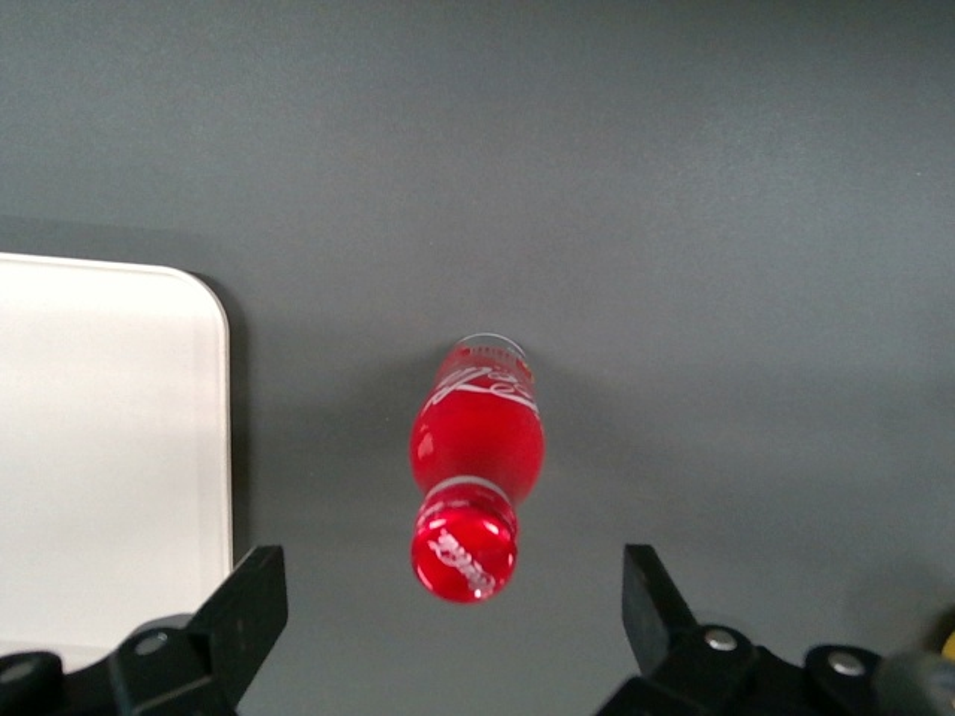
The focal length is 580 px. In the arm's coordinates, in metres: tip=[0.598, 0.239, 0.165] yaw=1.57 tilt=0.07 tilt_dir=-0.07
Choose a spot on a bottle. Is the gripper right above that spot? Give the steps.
Bottle: pixel (475, 475)
Going straight down, the gripper lands at: (448, 556)
Error right in the picture ≈ 0.007 m
Error up in the picture ≈ 0.014 m
Picture right, in the arm's axes = (cos(yaw), sin(yaw)) = (cos(1.57), sin(1.57)) = (0.001, 1.000)
Picture up, in the arm's axes = (-sin(yaw), cos(yaw)) = (-1.000, 0.001)
Move = error right × picture right + error up × picture up = 0.007 × (0.001, 1.000) + 0.014 × (-1.000, 0.001) = (-0.014, 0.007) m
New position = tip + move = (0.598, 0.239) + (-0.014, 0.007) = (0.584, 0.246) m
Length of the move = √((-0.014)² + 0.007²) = 0.016 m
Lined up (within 0.02 m)? 0.016 < 0.02, so yes
